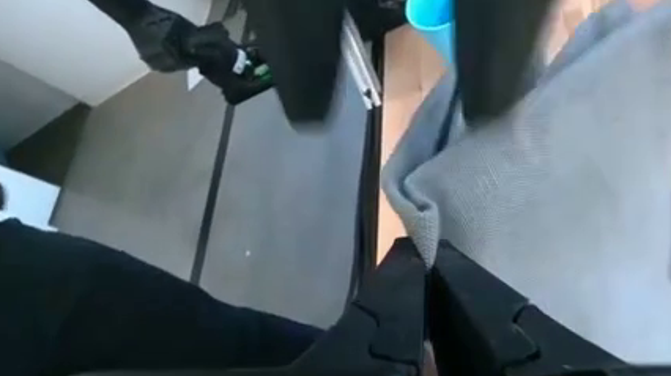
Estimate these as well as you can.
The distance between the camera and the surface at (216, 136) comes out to two hundred fifty-nine centimetres.
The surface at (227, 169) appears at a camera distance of two hundred forty centimetres.
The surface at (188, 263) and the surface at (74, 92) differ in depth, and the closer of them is the surface at (188, 263).
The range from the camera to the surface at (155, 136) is three hundred eight centimetres.
